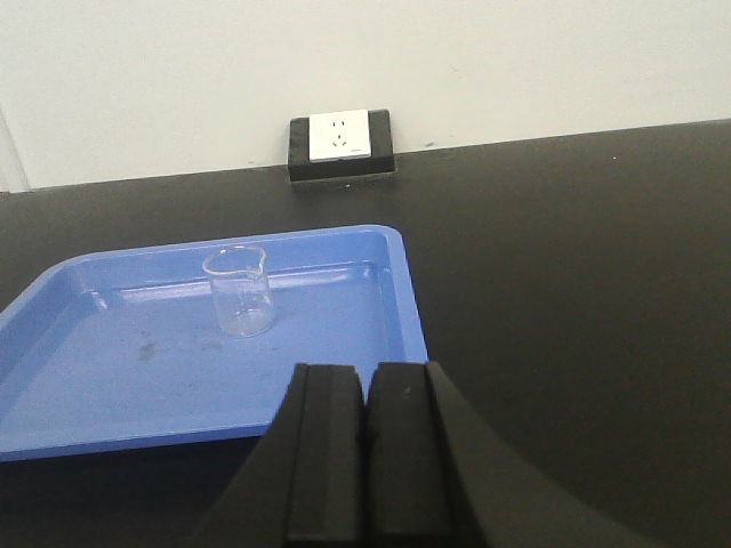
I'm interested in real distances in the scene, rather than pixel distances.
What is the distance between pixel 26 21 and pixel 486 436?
0.926 m

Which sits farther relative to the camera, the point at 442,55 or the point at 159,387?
the point at 442,55

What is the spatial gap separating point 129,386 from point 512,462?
38.7 centimetres

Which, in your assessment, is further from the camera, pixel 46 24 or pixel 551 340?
pixel 46 24

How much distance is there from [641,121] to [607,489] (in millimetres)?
704

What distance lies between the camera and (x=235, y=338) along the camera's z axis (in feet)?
1.479

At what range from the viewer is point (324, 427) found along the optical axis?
93mm

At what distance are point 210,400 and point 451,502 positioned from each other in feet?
1.105

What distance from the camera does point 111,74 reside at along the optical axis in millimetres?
821

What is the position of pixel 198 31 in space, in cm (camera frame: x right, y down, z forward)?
(-23.7, -31.5, 79.6)

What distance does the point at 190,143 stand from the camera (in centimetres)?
86.9

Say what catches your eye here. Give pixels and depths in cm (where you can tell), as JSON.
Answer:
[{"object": "beaker", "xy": [241, 291]}, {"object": "bright blue plastic tray", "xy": [115, 378], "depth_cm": 42.1}]

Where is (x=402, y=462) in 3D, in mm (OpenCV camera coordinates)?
(5, 32, 88)

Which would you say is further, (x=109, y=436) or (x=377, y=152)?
(x=377, y=152)

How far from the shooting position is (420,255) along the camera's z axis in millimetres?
558

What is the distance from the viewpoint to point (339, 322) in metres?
0.466

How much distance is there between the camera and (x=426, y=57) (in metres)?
0.815

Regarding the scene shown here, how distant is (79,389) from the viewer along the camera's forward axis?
41.2cm
